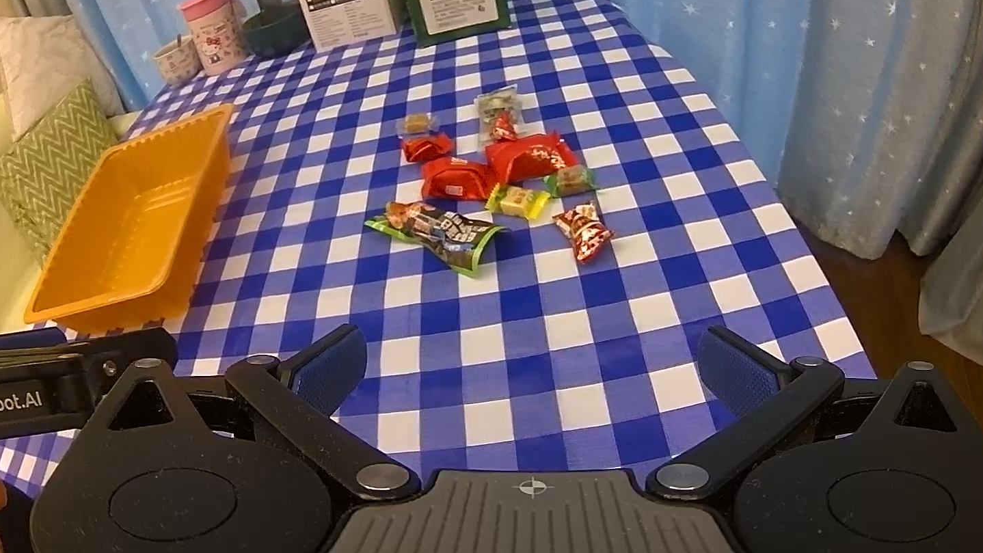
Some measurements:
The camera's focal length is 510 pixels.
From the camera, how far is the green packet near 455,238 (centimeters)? Roughly 37.2 cm
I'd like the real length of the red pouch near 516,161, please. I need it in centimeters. Roughly 6.7 cm
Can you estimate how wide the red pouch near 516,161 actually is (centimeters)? Roughly 3.5 cm
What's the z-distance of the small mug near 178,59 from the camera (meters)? Roughly 0.713 m
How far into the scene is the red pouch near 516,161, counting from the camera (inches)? Roughly 16.0 in
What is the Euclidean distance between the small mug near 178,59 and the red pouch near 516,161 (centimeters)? Roughly 71.6 cm
